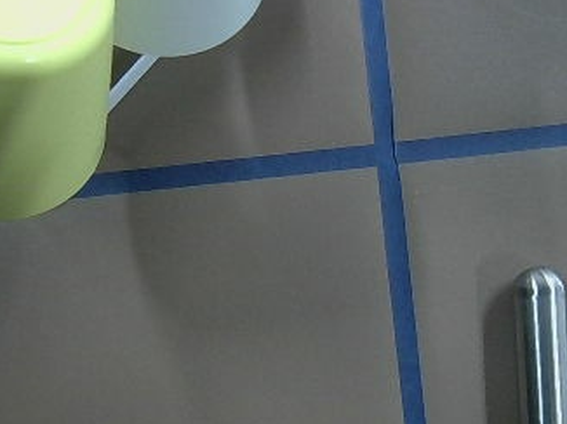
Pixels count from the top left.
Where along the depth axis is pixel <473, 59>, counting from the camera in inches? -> 14.1 inches
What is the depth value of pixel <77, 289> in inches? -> 14.2 inches
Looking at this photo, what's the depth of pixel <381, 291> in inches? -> 14.0 inches
